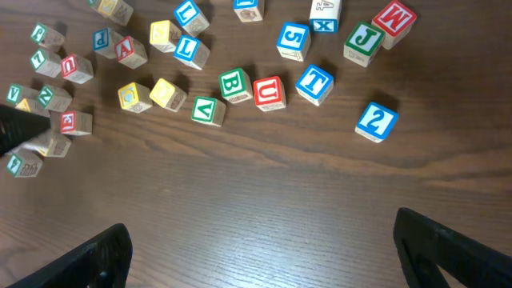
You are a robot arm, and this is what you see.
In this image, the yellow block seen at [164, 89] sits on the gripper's left.
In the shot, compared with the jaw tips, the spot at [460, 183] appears higher.
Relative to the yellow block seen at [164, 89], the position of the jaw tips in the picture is lower.
